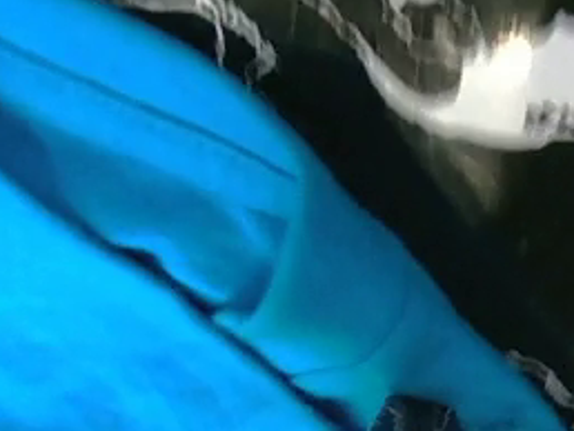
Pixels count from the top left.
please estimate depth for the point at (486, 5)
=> 10.2 centimetres
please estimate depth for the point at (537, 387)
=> 13.2 centimetres
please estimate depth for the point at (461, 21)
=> 10.4 centimetres
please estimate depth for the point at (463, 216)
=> 12.0 centimetres
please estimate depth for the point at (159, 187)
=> 14.0 centimetres
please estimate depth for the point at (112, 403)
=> 16.8 centimetres
